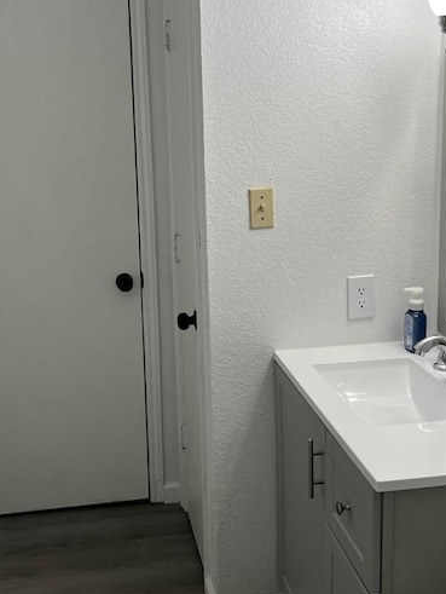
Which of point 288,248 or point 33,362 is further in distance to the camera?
point 33,362

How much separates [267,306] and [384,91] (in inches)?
27.3

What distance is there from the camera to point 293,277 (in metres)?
2.37

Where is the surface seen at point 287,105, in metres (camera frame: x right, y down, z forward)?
(0.18, -0.53, 2.25)

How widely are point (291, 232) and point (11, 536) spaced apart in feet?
5.49

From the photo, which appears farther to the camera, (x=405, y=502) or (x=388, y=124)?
(x=388, y=124)

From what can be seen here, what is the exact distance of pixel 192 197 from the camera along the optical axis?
2.50 meters

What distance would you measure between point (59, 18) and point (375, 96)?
1.22m

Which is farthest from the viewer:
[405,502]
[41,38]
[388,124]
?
[41,38]

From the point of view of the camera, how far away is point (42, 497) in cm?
326

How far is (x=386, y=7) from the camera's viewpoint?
7.38 ft

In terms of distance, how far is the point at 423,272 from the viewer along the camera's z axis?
2.43m

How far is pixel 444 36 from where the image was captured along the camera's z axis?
2.27 metres

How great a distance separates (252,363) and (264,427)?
0.21 m

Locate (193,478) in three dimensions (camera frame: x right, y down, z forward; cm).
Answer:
(-11, 65, 296)

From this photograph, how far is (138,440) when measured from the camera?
327cm

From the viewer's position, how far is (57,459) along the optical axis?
127 inches

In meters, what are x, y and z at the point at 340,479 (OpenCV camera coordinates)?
(0.27, 0.42, 1.93)

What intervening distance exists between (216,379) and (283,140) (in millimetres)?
713

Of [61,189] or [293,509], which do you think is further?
[61,189]

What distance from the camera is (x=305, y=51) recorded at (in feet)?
7.32

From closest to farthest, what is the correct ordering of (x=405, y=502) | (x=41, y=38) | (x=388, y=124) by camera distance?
(x=405, y=502) < (x=388, y=124) < (x=41, y=38)

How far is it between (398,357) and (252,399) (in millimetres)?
443
